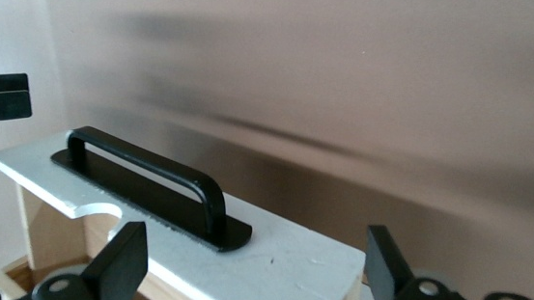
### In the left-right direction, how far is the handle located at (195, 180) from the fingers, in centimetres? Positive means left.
4.1

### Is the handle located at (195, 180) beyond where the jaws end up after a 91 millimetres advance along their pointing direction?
no

